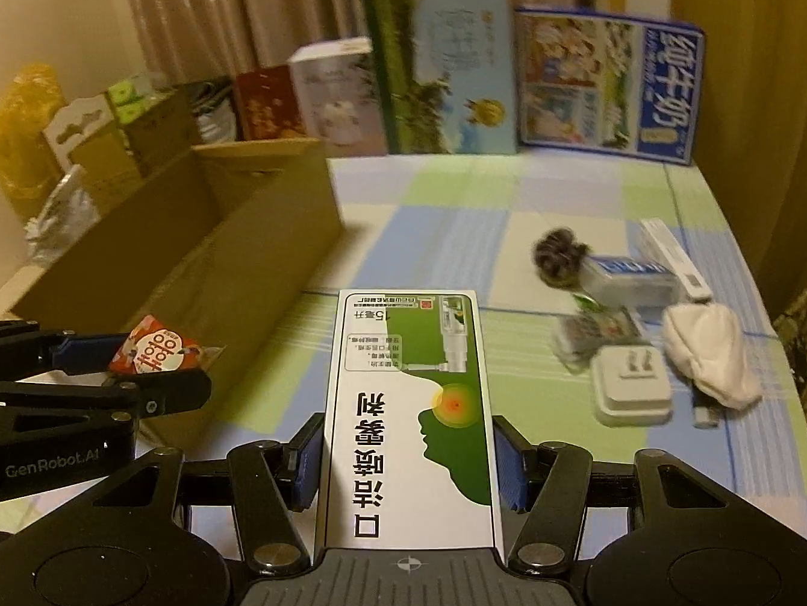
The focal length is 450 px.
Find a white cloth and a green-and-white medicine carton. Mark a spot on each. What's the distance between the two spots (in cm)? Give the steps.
White cloth: at (710, 352), depth ≈ 30.6 cm
Green-and-white medicine carton: at (409, 412), depth ≈ 12.6 cm
Difference in the image plane ≈ 24.5 cm
Depth difference = 30.6 - 12.6 = 18.0 cm
Straight-line distance = √(difference in the image plane² + depth difference²) = √(24.5² + 18.0²) = 30.4 cm
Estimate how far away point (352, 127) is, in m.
0.682
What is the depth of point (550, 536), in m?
0.062
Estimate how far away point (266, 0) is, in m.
1.318
